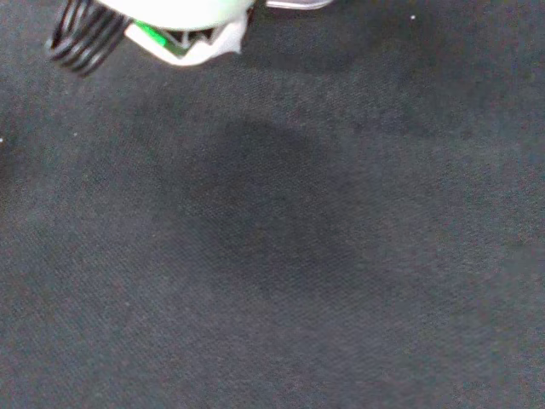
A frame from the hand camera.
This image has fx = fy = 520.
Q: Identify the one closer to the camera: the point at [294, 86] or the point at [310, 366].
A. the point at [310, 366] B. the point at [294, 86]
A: A
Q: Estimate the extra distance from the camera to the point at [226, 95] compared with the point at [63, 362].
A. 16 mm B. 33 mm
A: B
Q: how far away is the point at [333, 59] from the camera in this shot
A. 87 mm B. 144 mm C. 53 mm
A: B
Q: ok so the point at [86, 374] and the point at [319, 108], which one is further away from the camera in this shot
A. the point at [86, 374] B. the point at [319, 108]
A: B
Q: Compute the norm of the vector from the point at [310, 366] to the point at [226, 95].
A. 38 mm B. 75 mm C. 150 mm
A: B
